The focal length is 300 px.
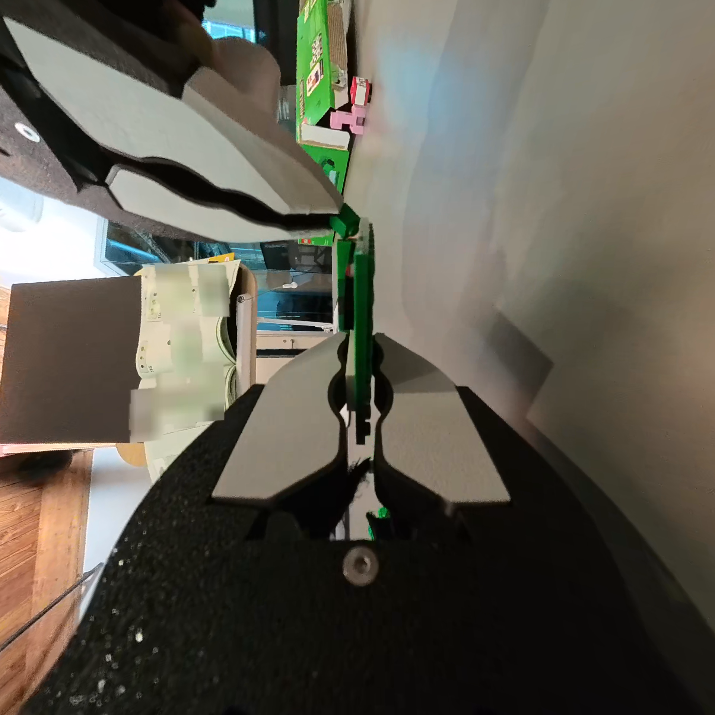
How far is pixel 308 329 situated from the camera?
13.518ft

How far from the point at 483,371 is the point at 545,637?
92mm

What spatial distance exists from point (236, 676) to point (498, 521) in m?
0.049

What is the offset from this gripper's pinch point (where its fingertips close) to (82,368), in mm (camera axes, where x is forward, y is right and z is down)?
(371, -473, 27)

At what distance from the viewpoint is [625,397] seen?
0.070m

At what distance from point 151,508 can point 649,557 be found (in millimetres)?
106

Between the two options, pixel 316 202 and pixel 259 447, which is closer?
pixel 259 447

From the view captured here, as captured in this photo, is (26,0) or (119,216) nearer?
(26,0)

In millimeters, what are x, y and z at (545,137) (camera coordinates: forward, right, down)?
(93, 58, -68)

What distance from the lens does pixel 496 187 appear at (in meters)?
0.116

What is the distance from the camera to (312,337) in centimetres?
399.7

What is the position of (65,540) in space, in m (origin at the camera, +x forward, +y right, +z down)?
(3.152, -3.066, 1.927)

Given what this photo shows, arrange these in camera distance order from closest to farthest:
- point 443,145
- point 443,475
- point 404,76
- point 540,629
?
point 540,629, point 443,475, point 443,145, point 404,76

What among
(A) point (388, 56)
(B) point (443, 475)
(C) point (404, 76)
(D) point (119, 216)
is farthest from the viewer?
(A) point (388, 56)

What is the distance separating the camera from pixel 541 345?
9.4cm

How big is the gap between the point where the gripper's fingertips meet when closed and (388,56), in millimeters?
273

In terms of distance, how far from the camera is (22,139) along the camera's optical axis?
0.101 meters

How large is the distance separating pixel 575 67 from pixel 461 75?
3.12 inches

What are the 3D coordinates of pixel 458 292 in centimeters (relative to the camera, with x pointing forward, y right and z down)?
(14.4, 4.8, -3.1)

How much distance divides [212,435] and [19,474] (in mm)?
4424

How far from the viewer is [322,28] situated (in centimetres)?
38.6

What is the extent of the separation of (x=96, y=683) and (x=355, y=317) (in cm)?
7.6

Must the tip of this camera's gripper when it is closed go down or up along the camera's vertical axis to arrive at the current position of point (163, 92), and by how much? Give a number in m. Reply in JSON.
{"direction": "up", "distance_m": 0.063}

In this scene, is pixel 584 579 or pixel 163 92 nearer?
pixel 584 579

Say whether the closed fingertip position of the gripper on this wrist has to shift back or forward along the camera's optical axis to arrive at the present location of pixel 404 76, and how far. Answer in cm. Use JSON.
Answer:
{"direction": "forward", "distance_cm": 7.4}

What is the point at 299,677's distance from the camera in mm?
39

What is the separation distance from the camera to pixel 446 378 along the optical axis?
0.323 ft
